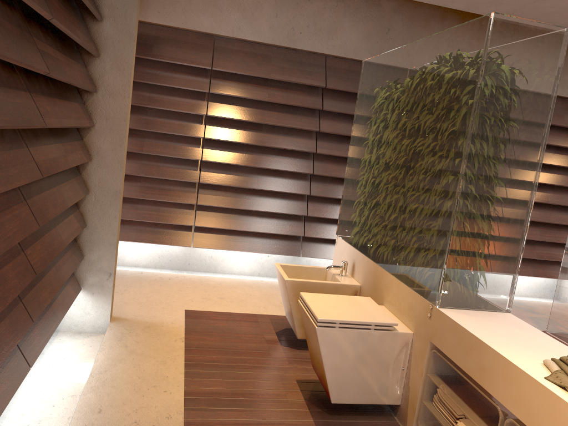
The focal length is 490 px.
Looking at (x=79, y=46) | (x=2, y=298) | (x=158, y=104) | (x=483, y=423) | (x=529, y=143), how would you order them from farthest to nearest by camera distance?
(x=158, y=104) → (x=79, y=46) → (x=529, y=143) → (x=483, y=423) → (x=2, y=298)

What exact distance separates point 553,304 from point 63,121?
12.1 ft

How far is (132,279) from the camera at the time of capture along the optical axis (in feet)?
12.5

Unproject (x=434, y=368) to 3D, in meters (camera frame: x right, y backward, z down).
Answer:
(0.64, -2.11, 0.66)

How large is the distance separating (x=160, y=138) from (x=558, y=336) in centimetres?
346

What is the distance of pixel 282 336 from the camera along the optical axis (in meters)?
3.09

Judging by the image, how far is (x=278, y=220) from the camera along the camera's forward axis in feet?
14.5

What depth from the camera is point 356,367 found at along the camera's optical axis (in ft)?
7.28

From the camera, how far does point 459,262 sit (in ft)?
6.73

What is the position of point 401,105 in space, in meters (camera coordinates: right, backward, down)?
(0.63, -2.62, -0.57)

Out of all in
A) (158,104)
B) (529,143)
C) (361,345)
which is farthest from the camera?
(158,104)

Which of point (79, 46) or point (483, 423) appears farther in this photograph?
point (79, 46)

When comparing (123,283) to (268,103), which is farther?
(268,103)

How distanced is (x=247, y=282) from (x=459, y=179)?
2462 mm

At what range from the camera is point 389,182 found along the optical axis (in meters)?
2.68

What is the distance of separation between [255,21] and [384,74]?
167cm

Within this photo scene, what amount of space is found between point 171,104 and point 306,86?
1174 millimetres

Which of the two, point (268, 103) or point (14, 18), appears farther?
point (268, 103)

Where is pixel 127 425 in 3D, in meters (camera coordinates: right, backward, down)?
(-0.63, -1.98, 0.86)

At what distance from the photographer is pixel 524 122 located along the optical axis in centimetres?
200

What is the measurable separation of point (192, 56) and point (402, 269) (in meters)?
2.62

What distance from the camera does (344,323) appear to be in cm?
218

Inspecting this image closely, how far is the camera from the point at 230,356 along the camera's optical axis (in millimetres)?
2717
